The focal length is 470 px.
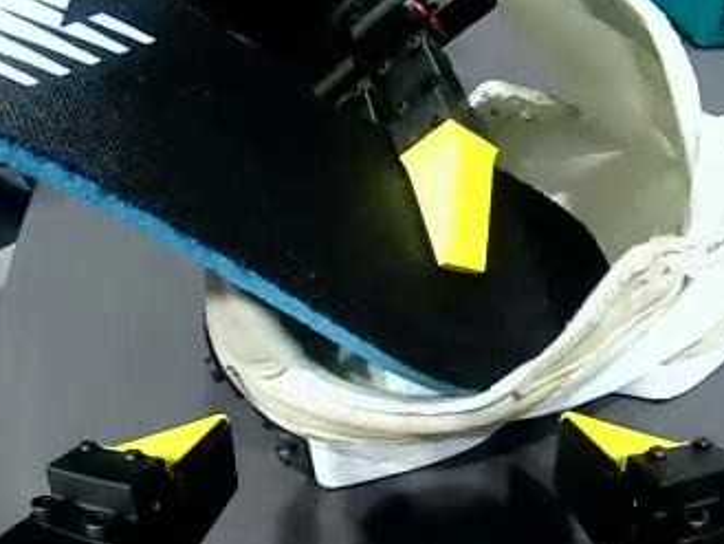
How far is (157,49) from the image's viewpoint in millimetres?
86

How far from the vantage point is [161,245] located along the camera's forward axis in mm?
289

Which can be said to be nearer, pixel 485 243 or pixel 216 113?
pixel 216 113

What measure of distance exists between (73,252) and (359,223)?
30.1 centimetres

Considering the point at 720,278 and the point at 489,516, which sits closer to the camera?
the point at 720,278

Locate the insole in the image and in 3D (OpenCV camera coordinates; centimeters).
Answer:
(190, 155), at (-3.2, -2.2, 8.2)

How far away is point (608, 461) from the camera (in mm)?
76

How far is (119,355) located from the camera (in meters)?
0.254

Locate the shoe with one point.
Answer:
(672, 190)

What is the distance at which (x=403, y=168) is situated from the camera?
130 millimetres

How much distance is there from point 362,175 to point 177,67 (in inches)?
2.06

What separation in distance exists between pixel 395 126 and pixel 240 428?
159 mm

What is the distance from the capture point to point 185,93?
3.43 inches

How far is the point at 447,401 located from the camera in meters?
0.119

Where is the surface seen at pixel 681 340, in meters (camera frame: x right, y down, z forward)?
(0.112, 0.025, 0.135)

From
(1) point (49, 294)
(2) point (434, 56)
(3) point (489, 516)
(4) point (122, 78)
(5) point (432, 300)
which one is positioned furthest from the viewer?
(1) point (49, 294)

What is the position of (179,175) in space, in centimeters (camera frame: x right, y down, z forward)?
(-3.3, -1.7, 7.8)

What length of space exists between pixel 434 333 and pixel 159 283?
217 millimetres

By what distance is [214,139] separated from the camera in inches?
3.44
